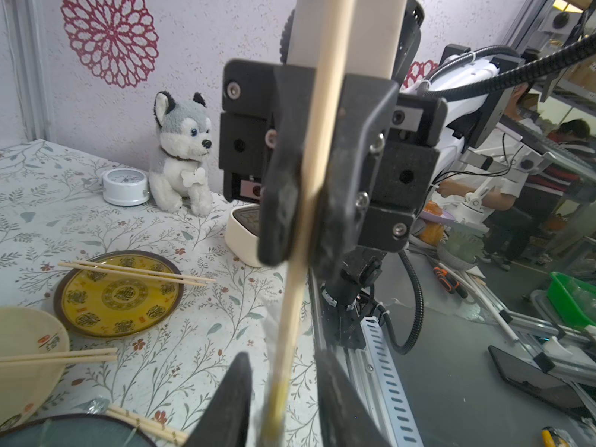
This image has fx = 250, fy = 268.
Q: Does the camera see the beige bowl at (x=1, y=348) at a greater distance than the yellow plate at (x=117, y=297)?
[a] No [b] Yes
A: a
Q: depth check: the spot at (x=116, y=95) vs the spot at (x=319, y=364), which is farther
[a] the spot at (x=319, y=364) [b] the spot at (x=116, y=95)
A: b
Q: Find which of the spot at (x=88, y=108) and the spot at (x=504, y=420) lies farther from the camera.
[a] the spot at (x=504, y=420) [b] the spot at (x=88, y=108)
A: b
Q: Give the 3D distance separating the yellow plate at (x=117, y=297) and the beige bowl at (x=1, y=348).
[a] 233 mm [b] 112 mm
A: b
